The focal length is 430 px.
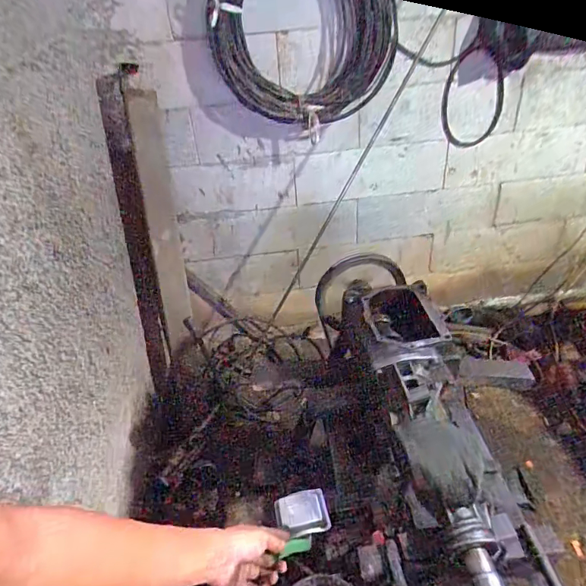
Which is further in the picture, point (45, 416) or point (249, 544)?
point (45, 416)

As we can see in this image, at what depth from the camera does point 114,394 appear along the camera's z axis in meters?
1.277

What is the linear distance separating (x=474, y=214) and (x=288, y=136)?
32.82 inches

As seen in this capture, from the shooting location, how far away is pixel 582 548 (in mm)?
1218

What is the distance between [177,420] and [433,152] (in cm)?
131.1

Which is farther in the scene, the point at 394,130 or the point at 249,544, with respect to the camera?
the point at 394,130

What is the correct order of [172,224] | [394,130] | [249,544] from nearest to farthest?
[249,544] → [394,130] → [172,224]

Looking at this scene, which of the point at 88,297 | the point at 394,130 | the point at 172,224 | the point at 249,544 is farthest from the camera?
the point at 172,224

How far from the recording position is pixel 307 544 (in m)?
0.688

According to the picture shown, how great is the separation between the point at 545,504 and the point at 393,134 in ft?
4.154

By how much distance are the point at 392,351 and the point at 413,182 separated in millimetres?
1028

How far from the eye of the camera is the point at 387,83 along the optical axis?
1.331 metres

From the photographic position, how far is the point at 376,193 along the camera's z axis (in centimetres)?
164.5

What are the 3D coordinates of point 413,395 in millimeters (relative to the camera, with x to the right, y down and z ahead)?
(206, 176, 732)

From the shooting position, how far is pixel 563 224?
1.804 m

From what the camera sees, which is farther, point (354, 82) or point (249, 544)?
point (354, 82)

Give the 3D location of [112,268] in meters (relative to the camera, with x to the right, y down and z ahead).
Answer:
(-0.580, -0.079, 1.372)

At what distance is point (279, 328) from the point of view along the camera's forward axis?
1845mm

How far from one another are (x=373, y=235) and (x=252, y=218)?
508mm

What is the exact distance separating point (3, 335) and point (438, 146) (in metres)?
1.427

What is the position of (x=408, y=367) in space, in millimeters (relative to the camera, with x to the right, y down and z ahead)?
(212, 137, 782)

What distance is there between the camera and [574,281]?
1959 millimetres

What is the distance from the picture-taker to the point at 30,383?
898 millimetres
